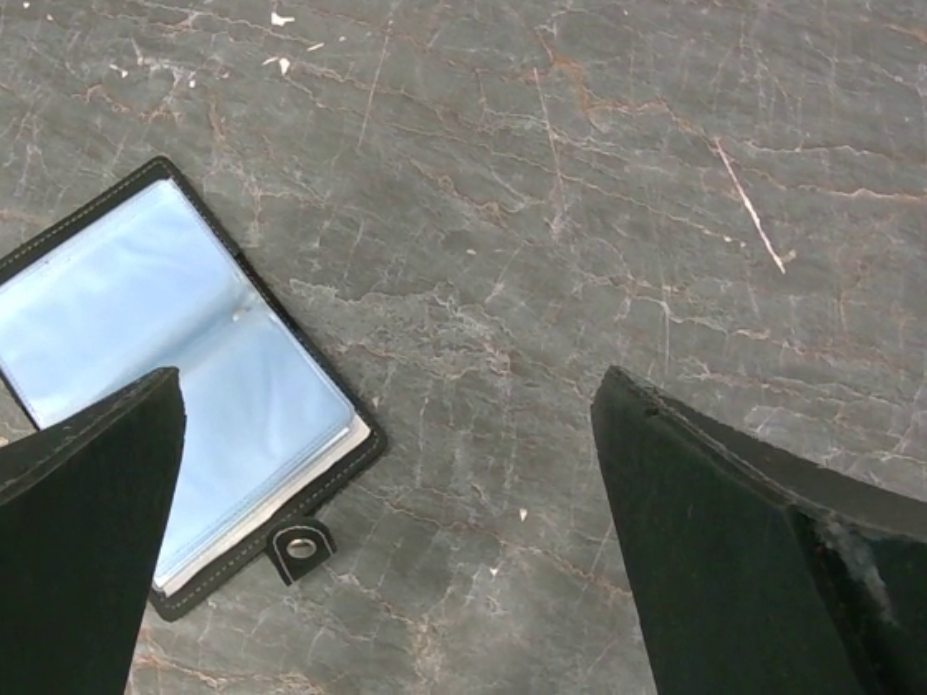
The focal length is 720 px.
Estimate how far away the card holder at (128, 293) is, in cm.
29.2
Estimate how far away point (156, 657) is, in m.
0.26
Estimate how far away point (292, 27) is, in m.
0.34
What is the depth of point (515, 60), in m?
0.34
